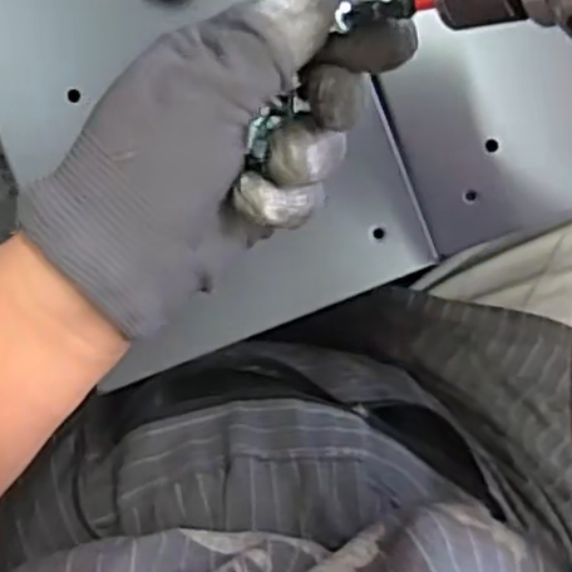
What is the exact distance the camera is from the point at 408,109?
0.350 metres

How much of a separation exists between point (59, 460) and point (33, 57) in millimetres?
205

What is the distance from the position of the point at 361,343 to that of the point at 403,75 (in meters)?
0.228

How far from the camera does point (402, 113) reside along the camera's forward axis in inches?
13.80

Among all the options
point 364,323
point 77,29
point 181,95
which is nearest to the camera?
point 181,95

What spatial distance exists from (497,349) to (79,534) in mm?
276

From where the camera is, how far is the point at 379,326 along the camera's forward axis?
0.548 meters

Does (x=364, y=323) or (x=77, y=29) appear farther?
(x=364, y=323)

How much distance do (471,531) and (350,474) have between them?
0.108 meters

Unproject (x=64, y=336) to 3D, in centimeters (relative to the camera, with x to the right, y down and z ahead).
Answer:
(-7.0, 1.6, 26.5)

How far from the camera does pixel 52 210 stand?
24.5 centimetres

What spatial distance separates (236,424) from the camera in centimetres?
40.9

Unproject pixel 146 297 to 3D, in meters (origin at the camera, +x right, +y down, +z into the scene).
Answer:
(-0.043, 0.004, 0.260)

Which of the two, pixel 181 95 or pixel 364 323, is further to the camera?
pixel 364 323

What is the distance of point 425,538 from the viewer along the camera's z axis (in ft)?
0.906

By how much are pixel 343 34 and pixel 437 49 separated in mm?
103

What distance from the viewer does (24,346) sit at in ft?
0.855

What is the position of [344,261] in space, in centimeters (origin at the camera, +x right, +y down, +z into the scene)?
(2.3, -1.0, 35.6)

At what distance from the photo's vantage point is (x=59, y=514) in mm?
401

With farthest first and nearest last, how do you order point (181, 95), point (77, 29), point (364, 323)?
point (364, 323) > point (77, 29) > point (181, 95)

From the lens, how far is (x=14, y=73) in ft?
1.077

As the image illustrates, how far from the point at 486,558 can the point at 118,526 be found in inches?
6.74
